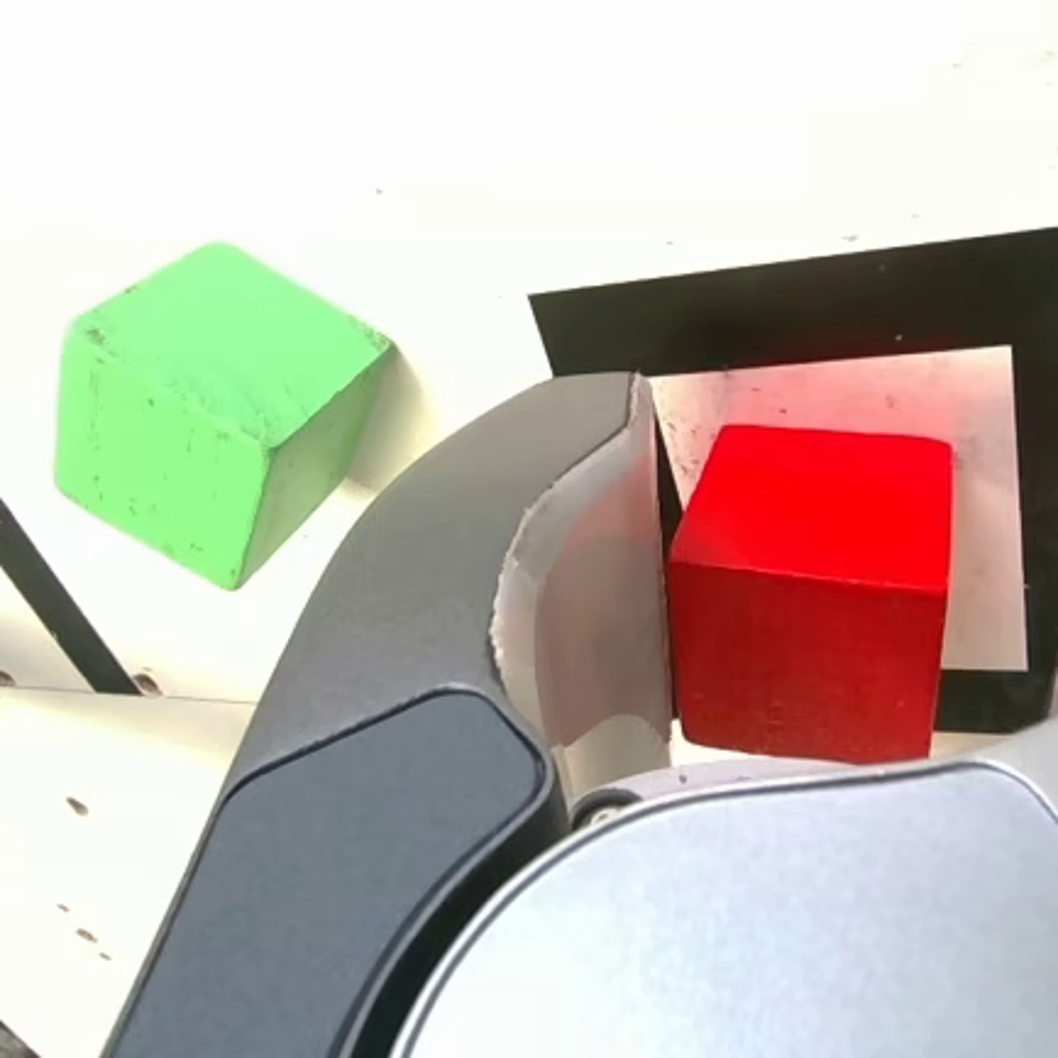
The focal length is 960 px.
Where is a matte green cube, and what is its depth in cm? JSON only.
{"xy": [218, 387], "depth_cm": 15.6}
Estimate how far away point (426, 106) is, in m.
0.15
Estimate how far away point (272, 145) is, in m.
0.17
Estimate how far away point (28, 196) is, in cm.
19.0
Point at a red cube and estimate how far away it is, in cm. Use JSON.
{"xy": [809, 550], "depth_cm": 14.0}
